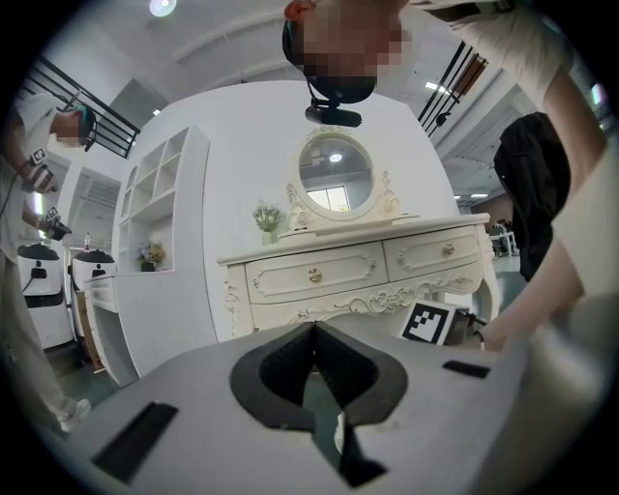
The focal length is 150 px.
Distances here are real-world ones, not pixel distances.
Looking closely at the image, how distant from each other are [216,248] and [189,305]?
0.41 m

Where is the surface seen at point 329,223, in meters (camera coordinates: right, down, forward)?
(0.111, -0.133, 0.803)

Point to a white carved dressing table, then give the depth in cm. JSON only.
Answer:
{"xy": [347, 276], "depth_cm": 38.4}

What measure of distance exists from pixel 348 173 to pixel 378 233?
64.8 centimetres

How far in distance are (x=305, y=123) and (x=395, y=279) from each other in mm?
1203

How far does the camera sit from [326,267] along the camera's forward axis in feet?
1.27

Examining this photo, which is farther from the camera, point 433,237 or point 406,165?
point 406,165

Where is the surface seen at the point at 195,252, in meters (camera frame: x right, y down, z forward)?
(-0.770, 0.036, 0.844)

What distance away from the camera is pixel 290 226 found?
2.675ft

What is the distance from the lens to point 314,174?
0.87m

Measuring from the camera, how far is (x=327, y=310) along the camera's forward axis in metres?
0.37

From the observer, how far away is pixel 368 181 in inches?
32.83

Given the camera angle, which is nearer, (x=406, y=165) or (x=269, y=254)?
(x=269, y=254)

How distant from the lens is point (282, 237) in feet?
2.33

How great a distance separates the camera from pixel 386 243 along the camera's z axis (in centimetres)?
38.7

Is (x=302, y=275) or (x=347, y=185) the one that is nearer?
(x=302, y=275)

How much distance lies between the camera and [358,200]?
83.0 cm

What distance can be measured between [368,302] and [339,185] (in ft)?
2.37
